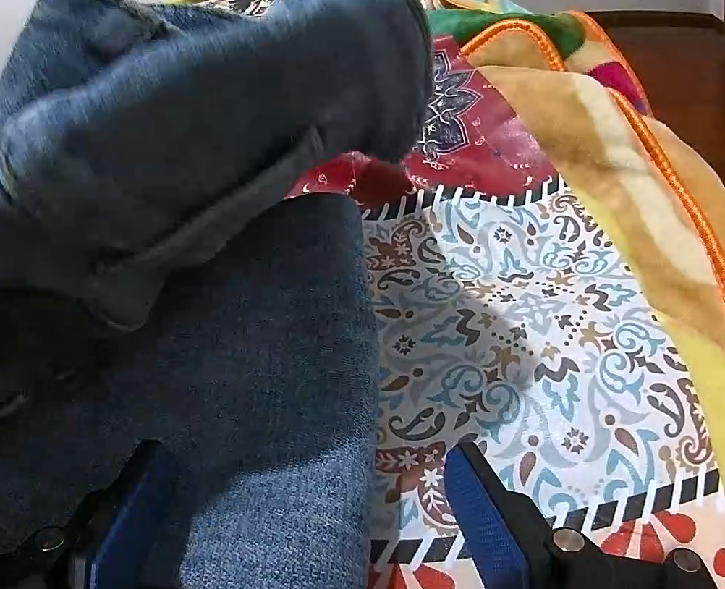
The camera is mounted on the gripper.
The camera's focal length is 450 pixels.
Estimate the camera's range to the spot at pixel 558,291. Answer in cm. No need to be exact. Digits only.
17
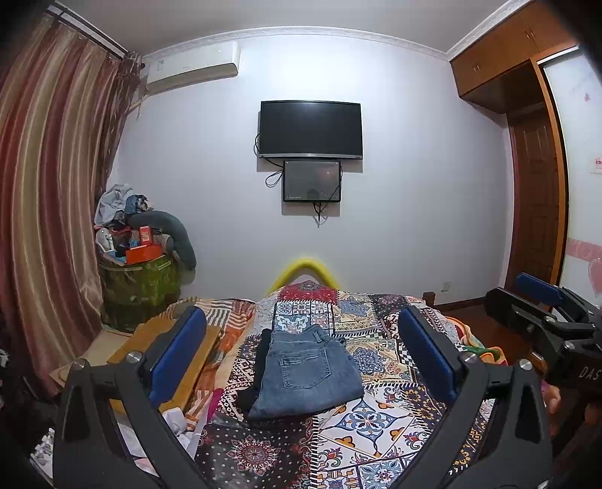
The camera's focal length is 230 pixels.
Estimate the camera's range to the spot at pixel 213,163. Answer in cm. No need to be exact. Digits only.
154
